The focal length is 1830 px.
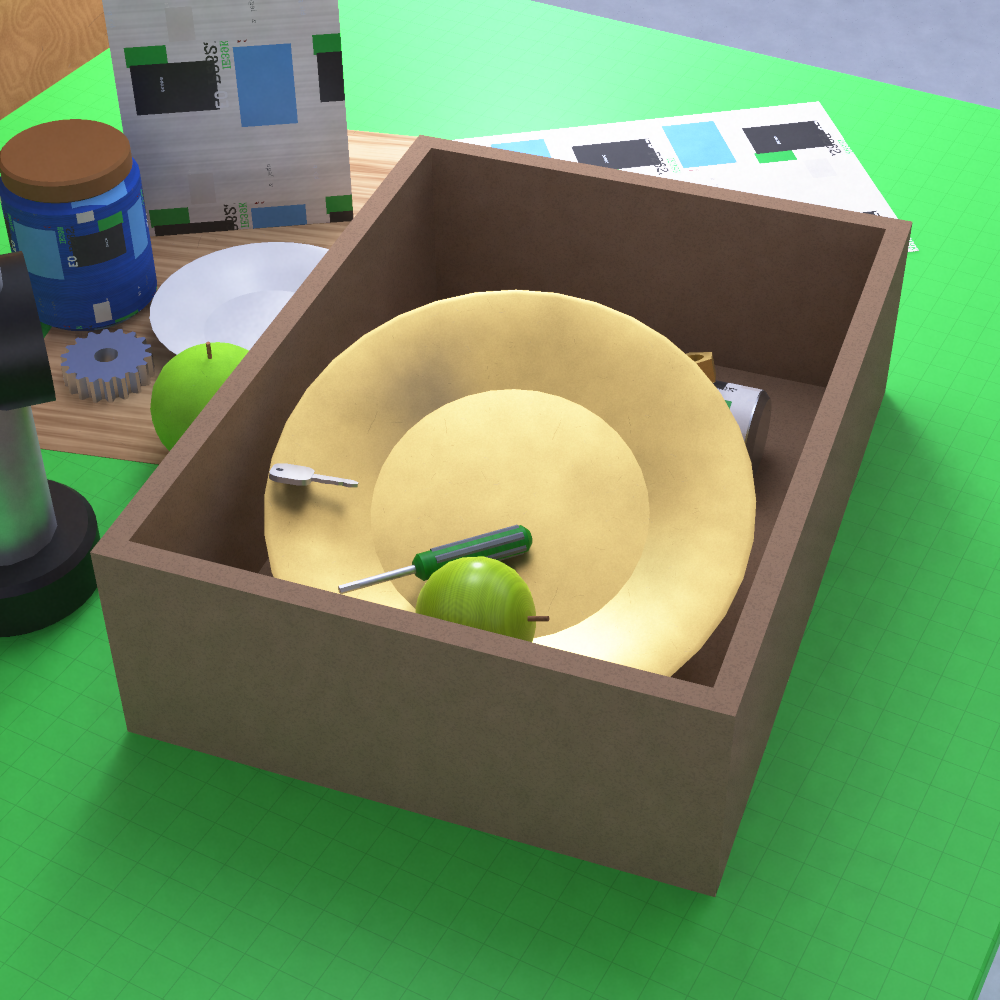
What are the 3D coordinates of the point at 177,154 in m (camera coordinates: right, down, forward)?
(-0.213, -0.229, 1.212)

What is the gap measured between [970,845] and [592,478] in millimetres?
256

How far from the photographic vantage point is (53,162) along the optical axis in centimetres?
111.2

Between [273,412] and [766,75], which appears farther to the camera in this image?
[766,75]

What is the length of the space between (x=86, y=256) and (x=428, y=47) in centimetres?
44.1

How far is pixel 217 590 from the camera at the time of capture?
32.06 inches

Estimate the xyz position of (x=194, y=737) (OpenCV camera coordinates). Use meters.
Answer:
(-0.149, 0.116, 0.891)

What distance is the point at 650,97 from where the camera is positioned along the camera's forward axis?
139.4 centimetres

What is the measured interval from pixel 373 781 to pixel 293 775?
0.145ft

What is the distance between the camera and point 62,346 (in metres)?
1.154

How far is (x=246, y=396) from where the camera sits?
924mm

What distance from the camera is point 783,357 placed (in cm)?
110.7

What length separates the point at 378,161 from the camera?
1.324 m

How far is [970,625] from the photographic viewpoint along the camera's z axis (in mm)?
959

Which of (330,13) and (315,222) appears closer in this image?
(330,13)

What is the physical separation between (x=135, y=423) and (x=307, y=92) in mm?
259

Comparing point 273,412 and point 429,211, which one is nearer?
point 273,412

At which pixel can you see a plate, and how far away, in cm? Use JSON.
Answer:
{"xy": [533, 455], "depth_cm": 94.1}

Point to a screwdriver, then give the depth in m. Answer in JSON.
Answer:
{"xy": [446, 553], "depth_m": 0.894}
